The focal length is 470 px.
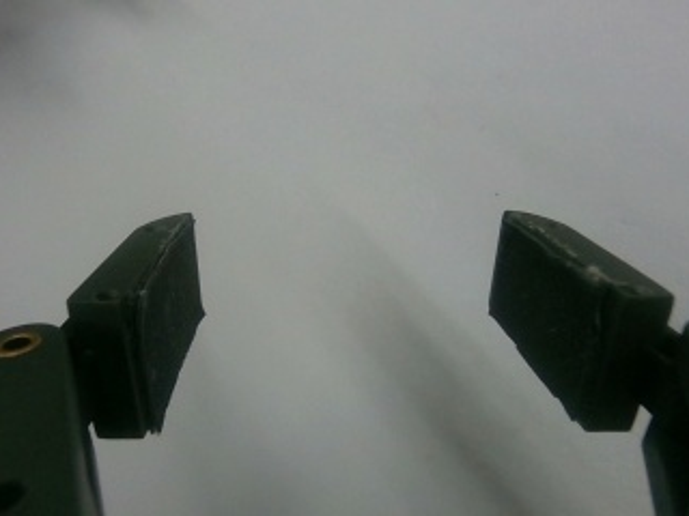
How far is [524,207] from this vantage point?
0.167 meters

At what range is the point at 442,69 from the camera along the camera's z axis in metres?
0.208

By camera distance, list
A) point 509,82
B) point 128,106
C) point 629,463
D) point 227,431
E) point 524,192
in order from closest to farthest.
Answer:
point 629,463 → point 227,431 → point 524,192 → point 509,82 → point 128,106

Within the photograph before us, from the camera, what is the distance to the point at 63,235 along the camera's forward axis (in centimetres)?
20.1

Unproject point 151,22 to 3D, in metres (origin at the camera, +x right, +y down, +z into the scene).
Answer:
(-0.116, -0.142, 0.273)

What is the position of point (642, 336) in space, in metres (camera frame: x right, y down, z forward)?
(0.045, 0.012, 0.073)

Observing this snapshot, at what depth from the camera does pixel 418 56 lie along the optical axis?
21.5 cm

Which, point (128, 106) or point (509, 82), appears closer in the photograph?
point (509, 82)

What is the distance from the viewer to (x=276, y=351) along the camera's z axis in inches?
6.17

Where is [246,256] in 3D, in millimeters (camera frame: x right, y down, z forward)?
(-38, 0, 178)

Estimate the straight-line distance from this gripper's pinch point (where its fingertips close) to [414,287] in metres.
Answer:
0.052

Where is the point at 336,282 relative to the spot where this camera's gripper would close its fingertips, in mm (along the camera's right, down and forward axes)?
(-4, 2, 53)

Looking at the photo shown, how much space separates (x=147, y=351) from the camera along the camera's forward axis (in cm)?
7.3

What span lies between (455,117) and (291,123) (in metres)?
0.070

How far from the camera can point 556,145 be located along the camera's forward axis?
0.177m

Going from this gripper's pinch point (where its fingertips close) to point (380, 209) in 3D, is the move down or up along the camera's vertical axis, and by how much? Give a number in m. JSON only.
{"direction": "up", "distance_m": 0.025}

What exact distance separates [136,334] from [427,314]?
10.2cm

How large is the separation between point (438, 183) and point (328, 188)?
0.043 metres

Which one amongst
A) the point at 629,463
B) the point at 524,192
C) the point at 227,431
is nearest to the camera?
the point at 629,463

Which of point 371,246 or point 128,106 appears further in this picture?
point 128,106

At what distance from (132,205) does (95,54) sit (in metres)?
0.128

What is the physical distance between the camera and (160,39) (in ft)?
0.859

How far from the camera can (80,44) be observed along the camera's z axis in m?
0.277

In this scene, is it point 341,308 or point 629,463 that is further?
point 341,308

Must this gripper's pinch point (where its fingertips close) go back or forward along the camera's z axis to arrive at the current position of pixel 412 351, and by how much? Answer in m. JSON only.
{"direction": "forward", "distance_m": 0.036}

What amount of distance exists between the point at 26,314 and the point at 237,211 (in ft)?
0.317
